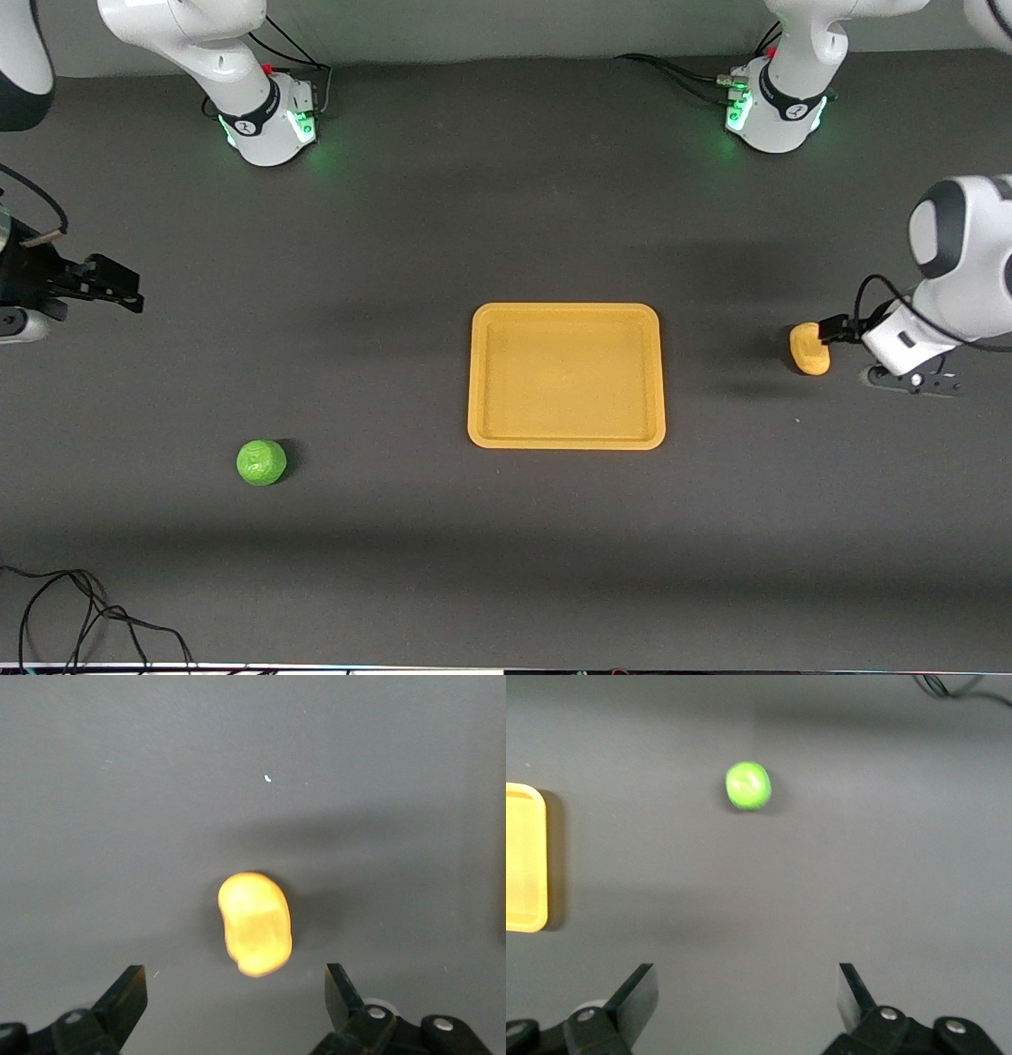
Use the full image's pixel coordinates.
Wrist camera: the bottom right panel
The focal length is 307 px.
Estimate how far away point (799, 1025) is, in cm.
60.0
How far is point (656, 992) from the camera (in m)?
0.151
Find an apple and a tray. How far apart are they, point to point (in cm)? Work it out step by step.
Apple: at (747, 785), depth ≈ 46.3 cm
Tray: at (524, 859), depth ≈ 55.7 cm
Gap across the image ≈ 42.8 cm
Depth gap = 55.7 − 46.3 = 9.4 cm
Distance = √(gap across the image² + depth gap²) = √(42.8² + 9.4²) = 43.8 cm
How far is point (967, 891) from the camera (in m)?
0.550
